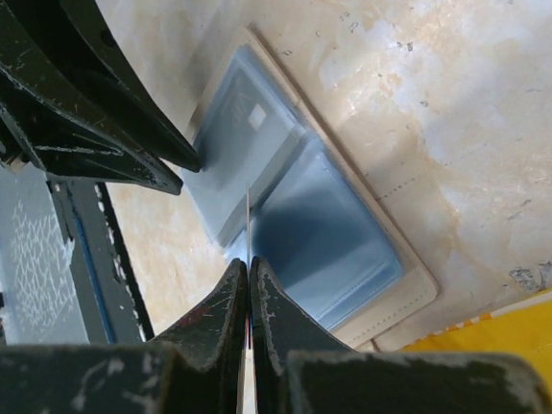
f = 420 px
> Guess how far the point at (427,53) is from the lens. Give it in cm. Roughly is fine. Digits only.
15
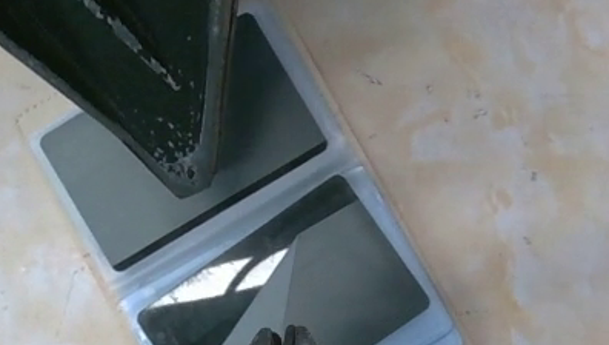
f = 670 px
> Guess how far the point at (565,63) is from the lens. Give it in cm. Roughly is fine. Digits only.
23
